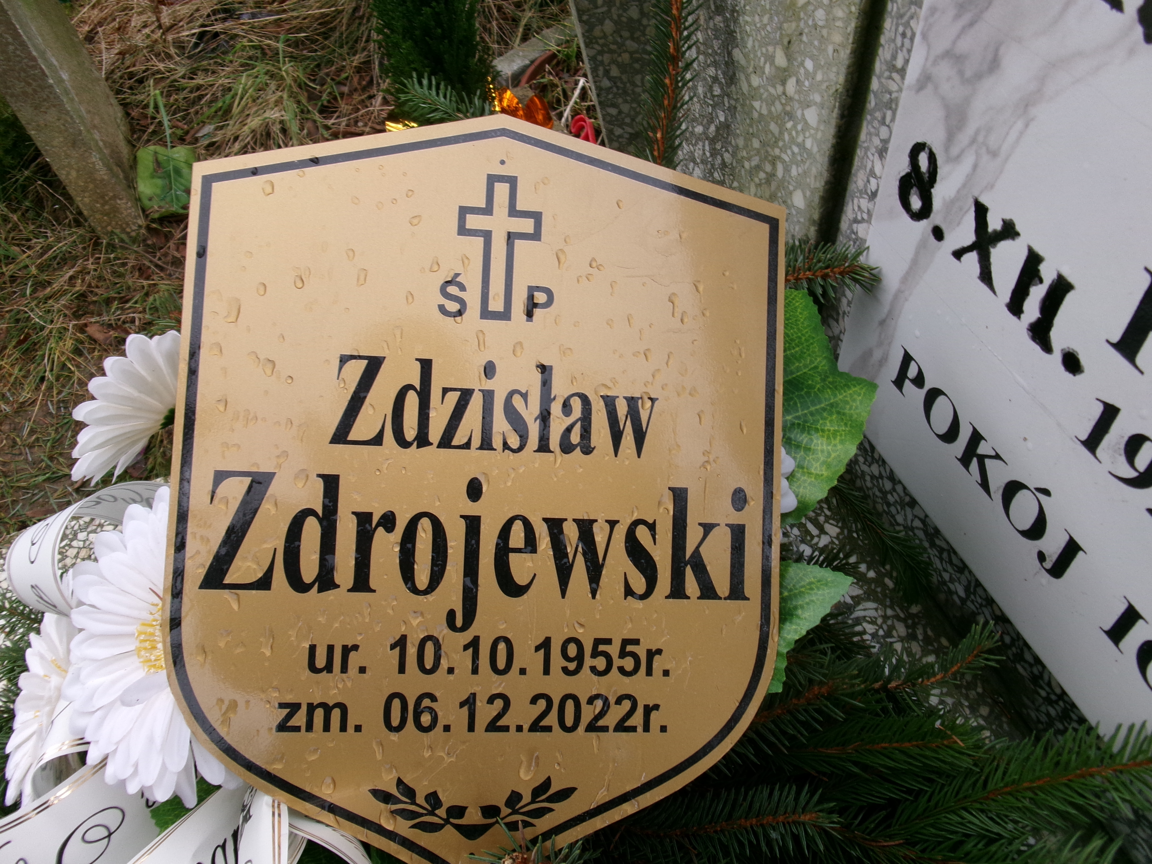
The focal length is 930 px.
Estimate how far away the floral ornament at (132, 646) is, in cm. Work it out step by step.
Opposite edges: (121, 525), (192, 806)
Actual size ≈ 10.1 cm
Apparent size = √((192 − 121)² + (806 − 525)²) = 290 px
Distance from the camera = focal length × actual size ÷ apparent size = 930 × 10.1 ÷ 290 = 32.4 cm
